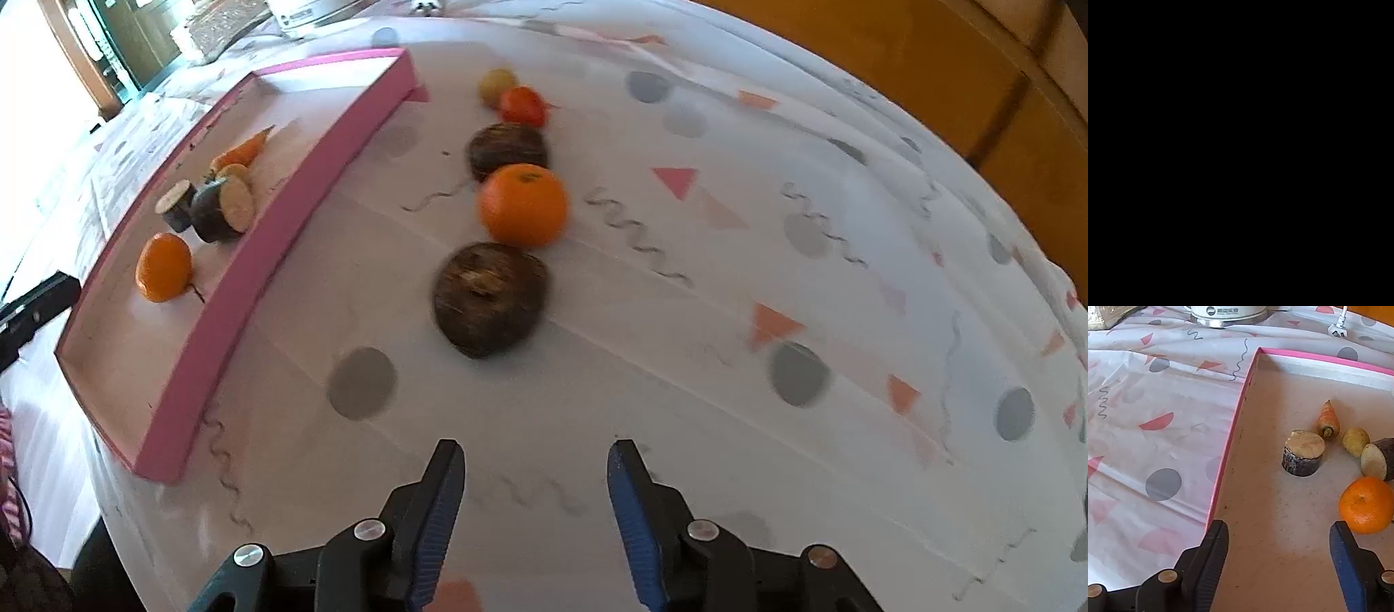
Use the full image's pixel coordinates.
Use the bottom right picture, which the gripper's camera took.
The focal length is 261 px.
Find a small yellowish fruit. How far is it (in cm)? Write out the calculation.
Position in the image: (1355, 440)
Endpoints: (1347, 452), (1362, 428)
Size in pixels = √((1362 − 1347)² + (452 − 428)²) = 28 px
Real size ≈ 2.5 cm
Depth = focal length × real size / size in pixels = 261 × 2.5 / 28 = 23.3 cm
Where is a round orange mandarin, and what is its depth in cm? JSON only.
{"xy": [1365, 505], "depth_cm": 16.3}
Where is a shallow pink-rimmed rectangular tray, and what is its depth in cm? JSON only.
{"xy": [1233, 434], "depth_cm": 20.3}
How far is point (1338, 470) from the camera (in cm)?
22.0
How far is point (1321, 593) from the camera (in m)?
0.151
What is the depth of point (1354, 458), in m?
0.230
